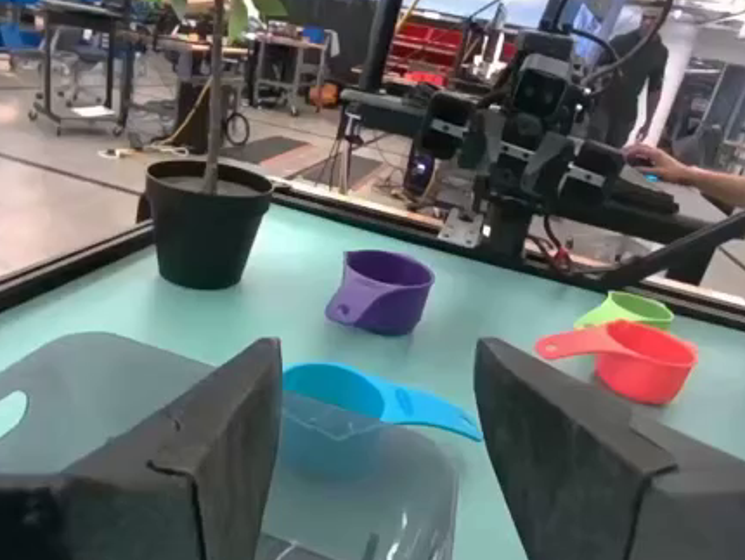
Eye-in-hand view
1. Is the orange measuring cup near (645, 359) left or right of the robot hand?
right
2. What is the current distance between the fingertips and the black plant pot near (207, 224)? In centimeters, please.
40.1 cm
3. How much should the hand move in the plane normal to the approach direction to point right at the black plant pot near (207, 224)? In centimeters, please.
left: 11.8 cm, down: 7.9 cm
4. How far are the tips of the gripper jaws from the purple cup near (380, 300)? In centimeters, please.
37.4 cm
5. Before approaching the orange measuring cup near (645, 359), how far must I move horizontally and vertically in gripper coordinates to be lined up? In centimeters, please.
right: 24.5 cm, down: 17.2 cm
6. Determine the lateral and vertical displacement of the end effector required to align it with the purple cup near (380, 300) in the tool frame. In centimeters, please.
right: 3.2 cm, down: 13.9 cm
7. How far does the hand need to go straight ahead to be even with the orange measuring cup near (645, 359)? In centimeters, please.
30.3 cm
